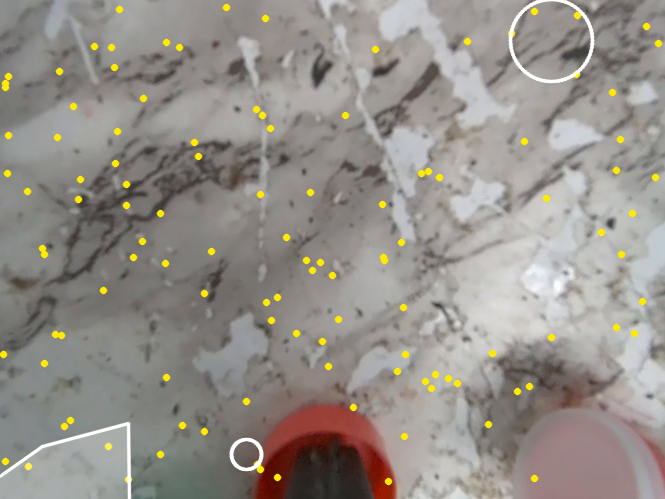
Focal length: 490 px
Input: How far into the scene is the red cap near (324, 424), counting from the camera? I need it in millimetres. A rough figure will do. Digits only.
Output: 97
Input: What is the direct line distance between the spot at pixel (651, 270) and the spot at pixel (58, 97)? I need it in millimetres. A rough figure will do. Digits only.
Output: 114
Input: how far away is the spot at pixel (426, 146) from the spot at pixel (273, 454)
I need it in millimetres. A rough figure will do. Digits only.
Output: 60
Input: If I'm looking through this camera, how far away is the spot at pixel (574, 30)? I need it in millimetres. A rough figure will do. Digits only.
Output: 84
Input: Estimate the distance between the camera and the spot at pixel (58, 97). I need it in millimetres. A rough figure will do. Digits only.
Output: 81
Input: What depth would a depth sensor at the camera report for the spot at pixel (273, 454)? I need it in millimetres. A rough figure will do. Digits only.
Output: 95
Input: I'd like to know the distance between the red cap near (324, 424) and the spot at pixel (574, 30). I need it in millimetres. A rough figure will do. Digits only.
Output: 81
